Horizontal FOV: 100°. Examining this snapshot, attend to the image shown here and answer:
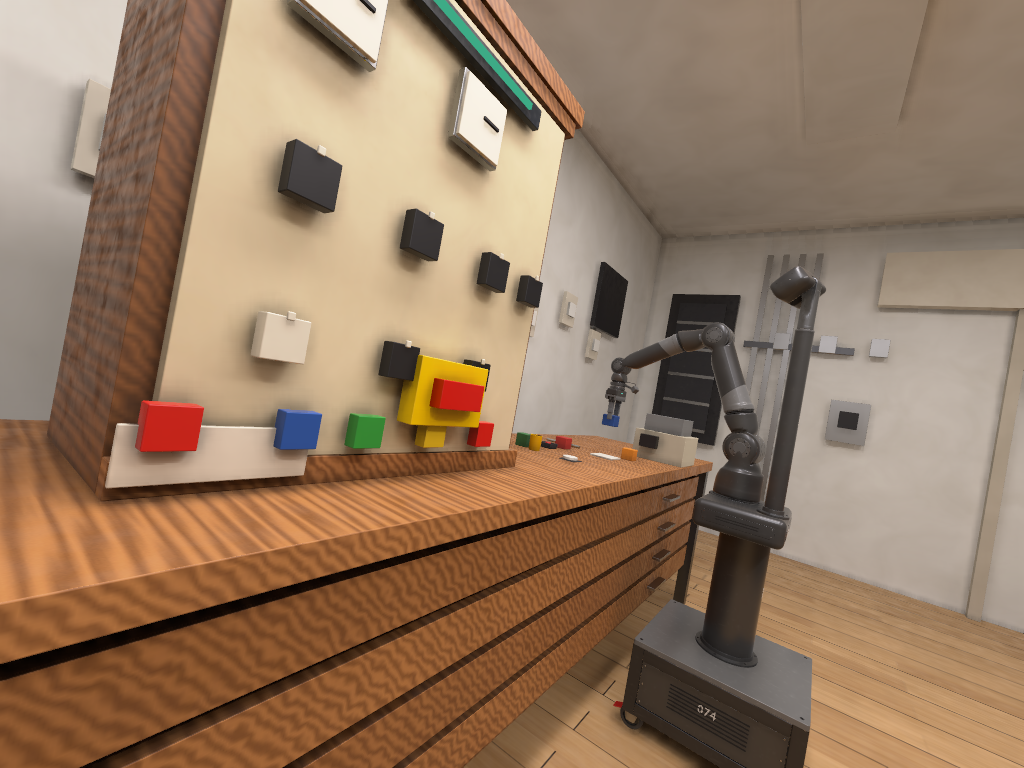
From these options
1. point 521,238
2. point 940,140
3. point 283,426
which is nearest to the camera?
point 283,426

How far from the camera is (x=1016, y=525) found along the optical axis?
310.5cm

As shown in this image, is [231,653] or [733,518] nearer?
[231,653]

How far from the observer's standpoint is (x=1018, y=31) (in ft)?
6.242

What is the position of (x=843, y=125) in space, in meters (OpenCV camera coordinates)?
(1.974, -1.539, 2.577)

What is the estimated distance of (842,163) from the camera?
300.3 cm

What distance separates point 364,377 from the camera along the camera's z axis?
81.8 cm

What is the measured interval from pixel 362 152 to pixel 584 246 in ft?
9.565

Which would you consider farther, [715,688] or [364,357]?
[715,688]

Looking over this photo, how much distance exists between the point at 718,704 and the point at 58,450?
1724mm

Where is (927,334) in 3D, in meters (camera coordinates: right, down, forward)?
(3.347, -0.399, 3.487)

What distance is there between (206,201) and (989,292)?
15.752ft

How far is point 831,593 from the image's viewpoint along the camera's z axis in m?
3.149

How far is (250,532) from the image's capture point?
20.62 inches

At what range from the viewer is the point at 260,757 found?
544 mm

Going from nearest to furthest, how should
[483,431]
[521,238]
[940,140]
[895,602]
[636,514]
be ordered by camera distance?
[483,431] → [521,238] → [636,514] → [940,140] → [895,602]

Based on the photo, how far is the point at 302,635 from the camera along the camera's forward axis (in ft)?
1.863

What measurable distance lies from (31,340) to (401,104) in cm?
119.6

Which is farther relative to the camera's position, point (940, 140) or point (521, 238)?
point (940, 140)

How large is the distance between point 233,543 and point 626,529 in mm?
1364

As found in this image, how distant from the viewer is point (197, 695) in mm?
475

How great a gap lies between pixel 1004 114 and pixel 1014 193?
1035mm

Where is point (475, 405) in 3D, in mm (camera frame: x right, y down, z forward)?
(-81, 48, 958)
